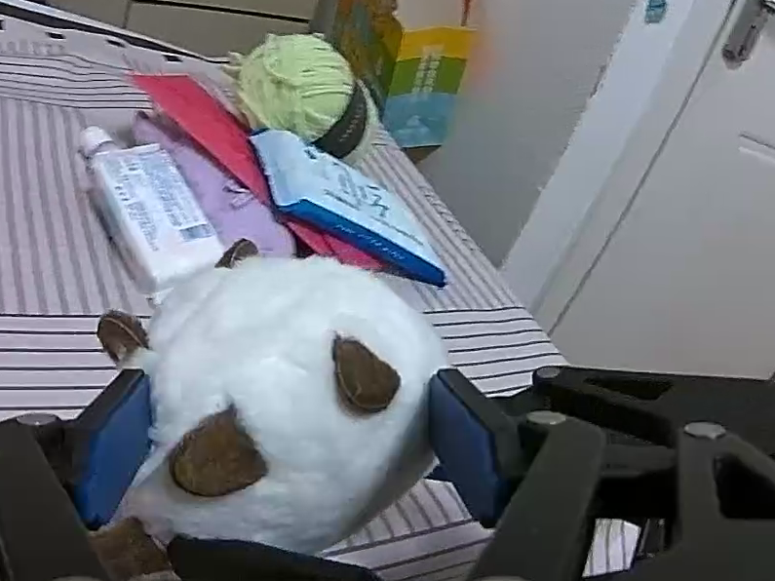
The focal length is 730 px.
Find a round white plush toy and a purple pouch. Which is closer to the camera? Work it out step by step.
Round white plush toy: pixel (290, 377), depth ≈ 14.6 cm
Purple pouch: pixel (225, 201), depth ≈ 38.9 cm
Depths: 14.6 < 38.9
Closer to the camera: round white plush toy
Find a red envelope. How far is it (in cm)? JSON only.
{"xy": [181, 99], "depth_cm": 42.8}
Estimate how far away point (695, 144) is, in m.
0.835
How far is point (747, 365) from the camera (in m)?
1.244
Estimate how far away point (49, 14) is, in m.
0.623
